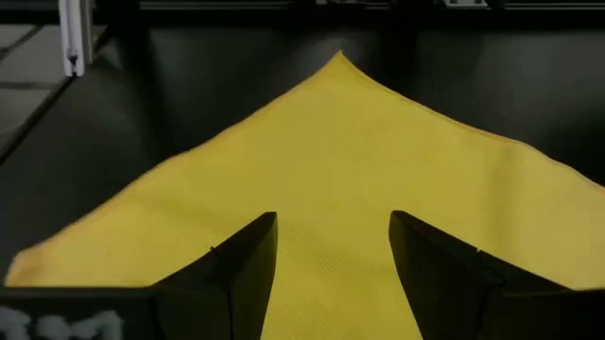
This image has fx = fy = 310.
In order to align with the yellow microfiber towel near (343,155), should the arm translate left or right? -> right
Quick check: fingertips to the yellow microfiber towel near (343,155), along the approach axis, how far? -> around 0.122 m
